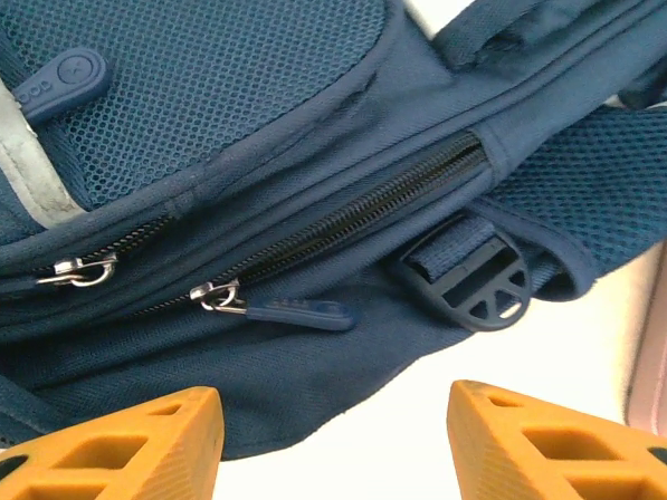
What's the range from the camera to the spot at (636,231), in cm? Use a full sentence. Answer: The spot at (636,231) appears at a camera distance of 13.9 cm.
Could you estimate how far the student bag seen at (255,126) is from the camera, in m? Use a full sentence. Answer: The distance from the camera to the student bag seen at (255,126) is 0.109 m.
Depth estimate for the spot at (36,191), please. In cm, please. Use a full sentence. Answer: The spot at (36,191) lies at roughly 9.9 cm from the camera.
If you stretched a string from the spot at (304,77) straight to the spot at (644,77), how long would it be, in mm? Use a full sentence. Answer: In the real scene, the spot at (304,77) and the spot at (644,77) are separated by 144 mm, point to point.
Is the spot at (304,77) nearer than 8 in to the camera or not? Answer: Yes.
